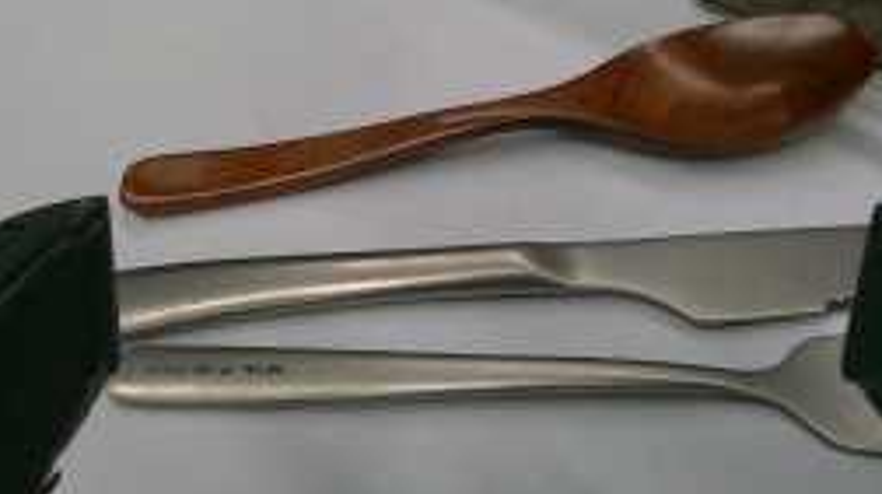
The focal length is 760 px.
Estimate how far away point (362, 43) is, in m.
0.225
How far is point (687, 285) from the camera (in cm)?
15.5
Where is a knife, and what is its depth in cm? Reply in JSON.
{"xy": [733, 278], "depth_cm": 15.5}
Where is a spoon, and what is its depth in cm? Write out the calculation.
Location: (729, 85)
Endpoints: (125, 188), (878, 62)
Size in pixels = sqrt((878 - 125)^2 + (188 - 62)^2) = 763 px
Real size: about 17.9 cm
Depth = focal length * real size / size in pixels = 760 * 17.9 / 763 = 17.8 cm
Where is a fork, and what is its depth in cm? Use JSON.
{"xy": [208, 376], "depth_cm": 15.3}
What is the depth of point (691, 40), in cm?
18.4
